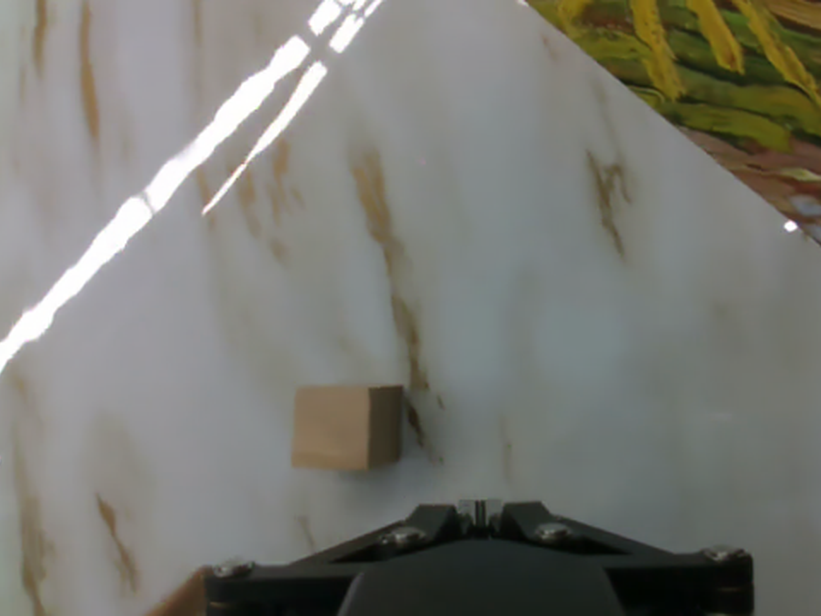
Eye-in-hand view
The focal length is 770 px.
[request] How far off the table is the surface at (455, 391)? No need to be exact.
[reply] Its height is 0 inches.
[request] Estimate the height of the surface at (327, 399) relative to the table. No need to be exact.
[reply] It's 1 inch up.
